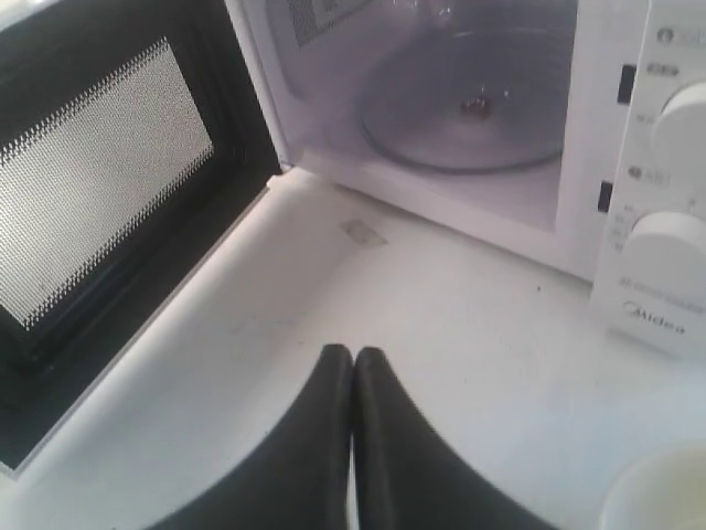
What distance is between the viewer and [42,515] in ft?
1.266

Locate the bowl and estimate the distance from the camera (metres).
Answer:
(662, 490), 0.283 metres

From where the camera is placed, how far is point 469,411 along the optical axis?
37.5 centimetres

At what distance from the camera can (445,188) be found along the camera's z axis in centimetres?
46.3

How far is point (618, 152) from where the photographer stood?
28.5cm

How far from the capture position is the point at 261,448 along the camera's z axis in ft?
0.254

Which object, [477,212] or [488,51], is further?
[488,51]

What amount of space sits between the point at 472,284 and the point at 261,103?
0.851ft

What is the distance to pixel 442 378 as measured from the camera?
1.307 feet

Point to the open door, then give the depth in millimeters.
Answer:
[100, 188], 436 millimeters

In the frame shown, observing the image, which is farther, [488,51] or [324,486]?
[488,51]

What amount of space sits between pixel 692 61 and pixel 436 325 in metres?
0.260

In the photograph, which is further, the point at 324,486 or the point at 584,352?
the point at 584,352

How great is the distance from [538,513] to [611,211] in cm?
28.7

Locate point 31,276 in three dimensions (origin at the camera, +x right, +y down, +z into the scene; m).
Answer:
(-0.232, 0.025, 0.399)

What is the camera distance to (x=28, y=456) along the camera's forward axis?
0.414 meters

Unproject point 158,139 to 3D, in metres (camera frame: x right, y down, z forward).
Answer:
(-0.168, -0.089, 0.474)

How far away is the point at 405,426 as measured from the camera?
83mm

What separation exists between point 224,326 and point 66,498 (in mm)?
167
